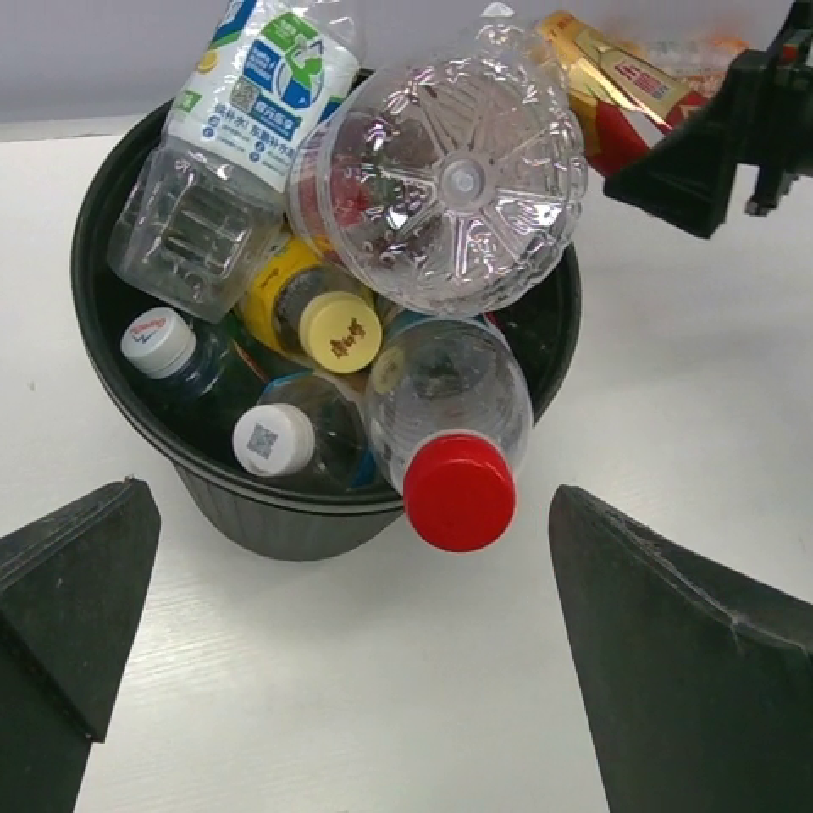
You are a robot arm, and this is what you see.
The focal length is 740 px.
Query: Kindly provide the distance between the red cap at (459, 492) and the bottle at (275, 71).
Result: 21.0 cm
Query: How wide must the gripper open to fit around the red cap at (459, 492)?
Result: 3.0 cm
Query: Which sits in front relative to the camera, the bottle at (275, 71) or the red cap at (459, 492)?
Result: the red cap
